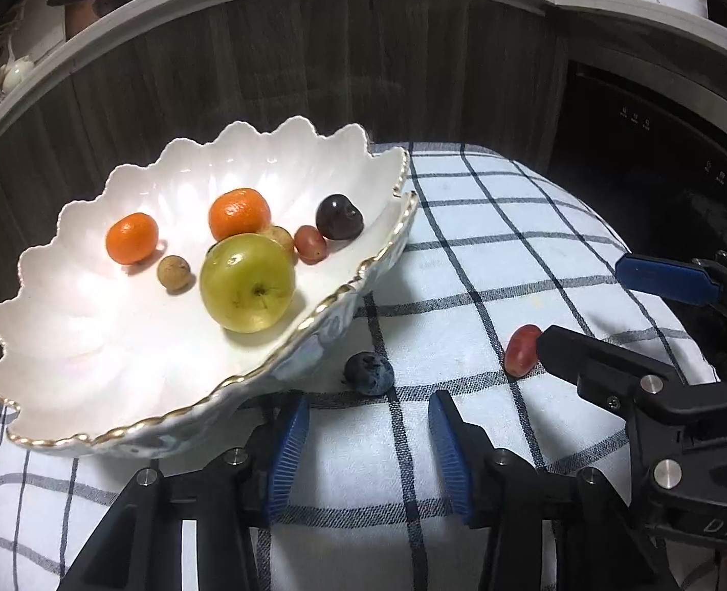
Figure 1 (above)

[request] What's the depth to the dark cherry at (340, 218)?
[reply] 17.4 cm
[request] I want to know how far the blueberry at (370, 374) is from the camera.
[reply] 13.0 cm
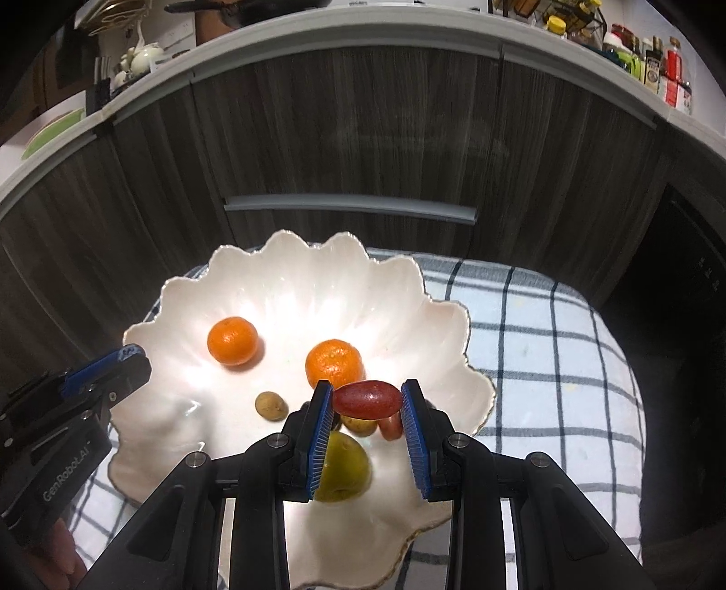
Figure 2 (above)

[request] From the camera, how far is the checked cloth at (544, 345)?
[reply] 23.9 cm
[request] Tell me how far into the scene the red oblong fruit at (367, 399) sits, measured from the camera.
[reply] 11.0 cm
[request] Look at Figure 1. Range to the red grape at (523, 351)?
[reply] 13.2 cm
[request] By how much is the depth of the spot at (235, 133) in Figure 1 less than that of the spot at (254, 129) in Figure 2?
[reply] 19.3 cm
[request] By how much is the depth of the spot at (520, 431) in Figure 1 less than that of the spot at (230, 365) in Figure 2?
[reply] 9.8 cm
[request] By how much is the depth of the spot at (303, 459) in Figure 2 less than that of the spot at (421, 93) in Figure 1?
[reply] 42.8 cm
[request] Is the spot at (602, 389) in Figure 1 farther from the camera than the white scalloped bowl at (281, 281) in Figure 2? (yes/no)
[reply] No
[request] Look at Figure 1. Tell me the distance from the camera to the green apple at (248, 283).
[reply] 13.1 cm
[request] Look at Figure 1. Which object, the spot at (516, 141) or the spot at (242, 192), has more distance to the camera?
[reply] The spot at (516, 141)
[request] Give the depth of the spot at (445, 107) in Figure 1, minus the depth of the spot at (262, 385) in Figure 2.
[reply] 30.3 cm
